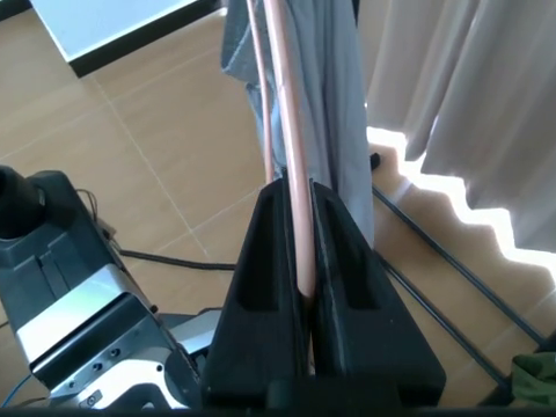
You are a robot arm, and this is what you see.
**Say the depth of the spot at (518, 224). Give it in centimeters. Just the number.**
108.8

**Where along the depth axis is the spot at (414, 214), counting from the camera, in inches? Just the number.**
46.3

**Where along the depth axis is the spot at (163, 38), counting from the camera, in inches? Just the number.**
67.7

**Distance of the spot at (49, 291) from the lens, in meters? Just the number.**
0.457

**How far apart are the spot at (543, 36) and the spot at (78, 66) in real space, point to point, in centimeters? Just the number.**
172.4

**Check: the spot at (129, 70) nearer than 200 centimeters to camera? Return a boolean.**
true

